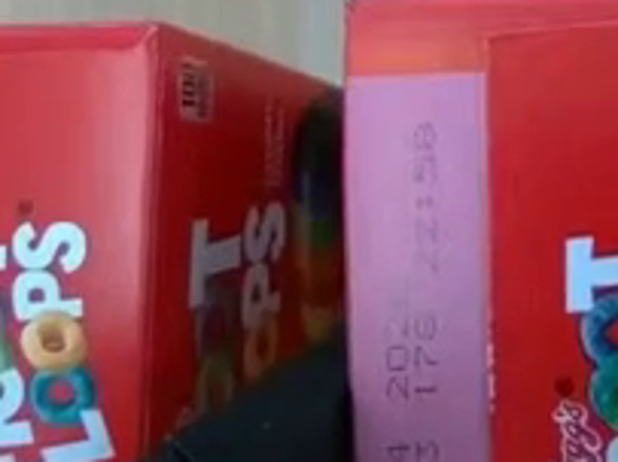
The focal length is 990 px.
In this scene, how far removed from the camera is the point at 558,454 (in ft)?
0.275

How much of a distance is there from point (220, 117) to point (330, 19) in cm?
11.3

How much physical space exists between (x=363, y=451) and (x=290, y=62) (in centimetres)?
15.3

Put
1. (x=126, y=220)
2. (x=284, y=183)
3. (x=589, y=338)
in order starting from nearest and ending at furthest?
1. (x=589, y=338)
2. (x=126, y=220)
3. (x=284, y=183)

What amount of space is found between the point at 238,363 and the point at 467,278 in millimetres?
49

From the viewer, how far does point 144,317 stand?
0.356ft

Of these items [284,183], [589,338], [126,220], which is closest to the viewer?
[589,338]

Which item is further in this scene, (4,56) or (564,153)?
(4,56)

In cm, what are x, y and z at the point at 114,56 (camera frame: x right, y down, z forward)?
(-2.0, -1.9, 10.9)

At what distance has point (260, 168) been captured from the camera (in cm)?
13.0

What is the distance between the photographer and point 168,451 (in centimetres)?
7.8

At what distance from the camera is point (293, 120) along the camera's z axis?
0.459 feet

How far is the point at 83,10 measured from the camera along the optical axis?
9.88 inches

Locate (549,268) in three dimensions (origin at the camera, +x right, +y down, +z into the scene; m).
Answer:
(0.021, 0.003, 0.084)

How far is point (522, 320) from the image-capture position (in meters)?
0.084

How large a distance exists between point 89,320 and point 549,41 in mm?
57

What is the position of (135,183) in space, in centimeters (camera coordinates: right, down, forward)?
(-1.8, -0.5, 10.8)

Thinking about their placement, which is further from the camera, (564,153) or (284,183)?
(284,183)

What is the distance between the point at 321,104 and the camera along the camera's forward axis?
0.150 meters

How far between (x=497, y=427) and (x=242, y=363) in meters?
0.050

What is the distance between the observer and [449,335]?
0.086 m

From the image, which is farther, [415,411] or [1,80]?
[1,80]

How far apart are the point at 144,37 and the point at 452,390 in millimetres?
51
